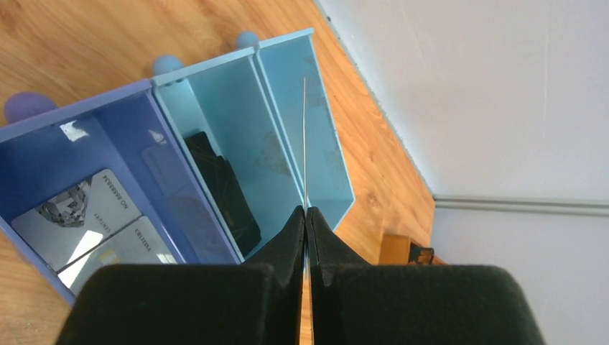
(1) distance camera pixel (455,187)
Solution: Approx. 0.802 meters.
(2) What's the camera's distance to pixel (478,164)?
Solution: Approx. 0.673 meters.
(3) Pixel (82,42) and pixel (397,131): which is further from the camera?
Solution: Pixel (397,131).
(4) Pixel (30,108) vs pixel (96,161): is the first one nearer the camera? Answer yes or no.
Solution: Yes.
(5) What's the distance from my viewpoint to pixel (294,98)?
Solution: Approx. 0.289 meters.
